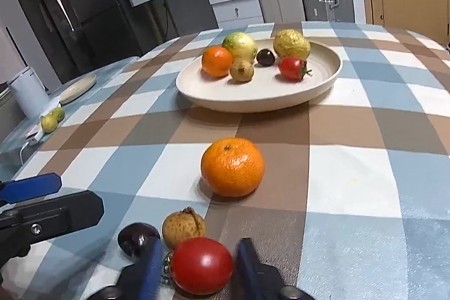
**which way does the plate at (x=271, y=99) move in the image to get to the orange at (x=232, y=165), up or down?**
Down

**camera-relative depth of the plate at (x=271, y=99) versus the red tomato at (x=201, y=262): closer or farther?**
Farther

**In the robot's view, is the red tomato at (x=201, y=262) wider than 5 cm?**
No

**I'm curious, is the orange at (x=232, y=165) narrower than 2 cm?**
No

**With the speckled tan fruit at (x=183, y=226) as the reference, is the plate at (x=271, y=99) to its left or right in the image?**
Right

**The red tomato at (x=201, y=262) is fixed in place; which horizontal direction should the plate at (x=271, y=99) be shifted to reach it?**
Left

